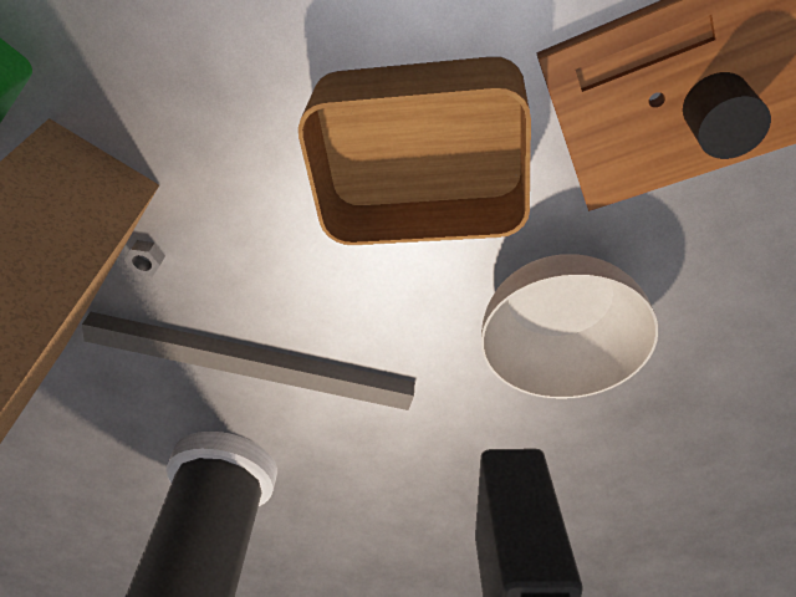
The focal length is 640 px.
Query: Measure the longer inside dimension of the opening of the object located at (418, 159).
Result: 10.3cm
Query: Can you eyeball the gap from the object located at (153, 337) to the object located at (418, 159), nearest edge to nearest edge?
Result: 13.5cm
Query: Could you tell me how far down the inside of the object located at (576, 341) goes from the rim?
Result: 3.8cm
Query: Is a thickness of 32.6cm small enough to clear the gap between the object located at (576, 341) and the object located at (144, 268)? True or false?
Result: false
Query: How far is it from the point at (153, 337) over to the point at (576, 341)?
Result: 28.4cm
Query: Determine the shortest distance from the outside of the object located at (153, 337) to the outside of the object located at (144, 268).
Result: 5.4cm
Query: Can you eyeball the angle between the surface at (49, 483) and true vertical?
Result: 90°
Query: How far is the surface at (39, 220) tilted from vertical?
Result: 0°
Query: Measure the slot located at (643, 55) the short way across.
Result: 1.2cm
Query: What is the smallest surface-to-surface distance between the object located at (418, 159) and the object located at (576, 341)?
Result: 3.2cm
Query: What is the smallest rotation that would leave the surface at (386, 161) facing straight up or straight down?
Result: 0°
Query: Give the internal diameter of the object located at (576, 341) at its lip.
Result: 9.6cm
